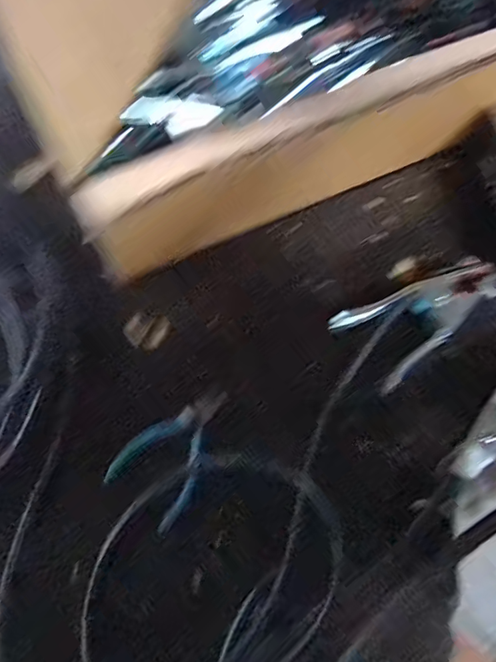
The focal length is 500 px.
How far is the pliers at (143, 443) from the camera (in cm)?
43.2
